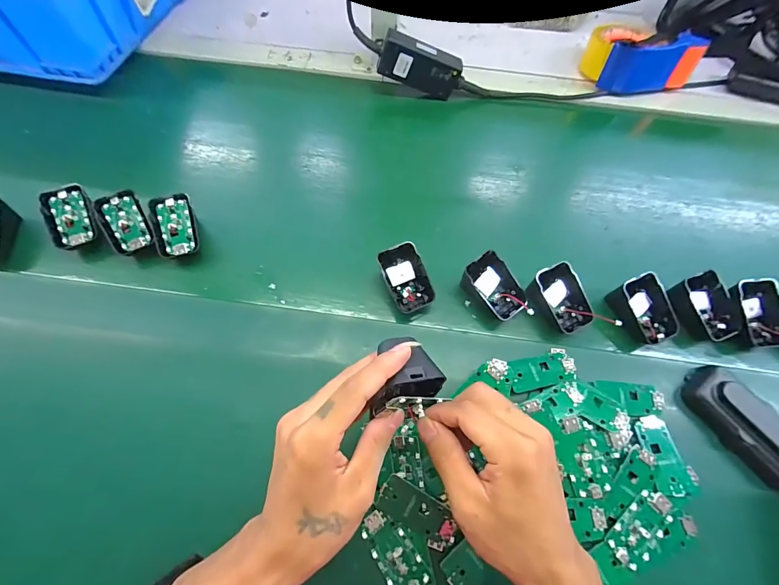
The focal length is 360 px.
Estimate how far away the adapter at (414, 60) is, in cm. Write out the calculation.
Edges: (382, 49), (459, 83)
True size ≈ 12.1 cm
Size in the image = √((459 − 382)² + (83 − 49)²) = 84 px
Depth = focal length × true size ÷ size in the image = 360 × 12.1 ÷ 84 = 51.9 cm
